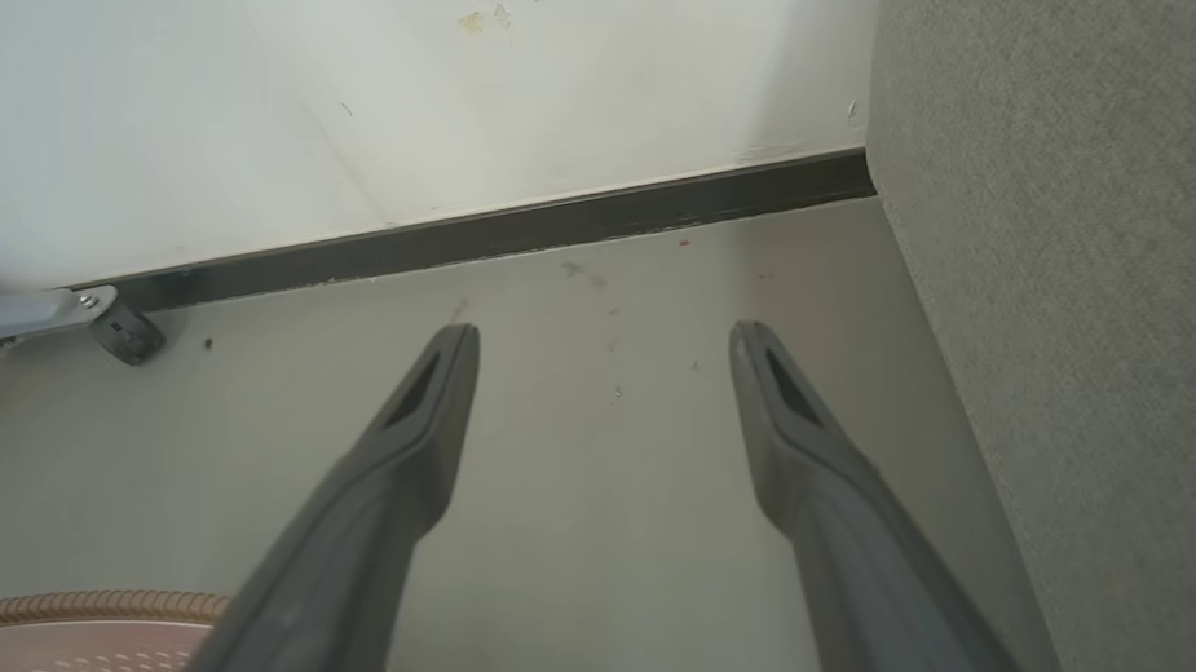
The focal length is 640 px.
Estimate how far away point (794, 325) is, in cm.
45.7
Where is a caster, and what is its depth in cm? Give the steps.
Location: (129, 336)
Edges: (105, 311), (150, 357)
Apparent span = √((150 - 105)² + (357 - 311)²) = 64 px
Real span ≈ 5.7 cm
Distance from the camera = focal length × real span / apparent span = 640 × 5.7 / 64 = 57.0 cm
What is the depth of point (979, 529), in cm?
34.7
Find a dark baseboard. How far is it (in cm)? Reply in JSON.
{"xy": [773, 188], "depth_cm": 50.5}
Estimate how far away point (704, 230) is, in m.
0.533
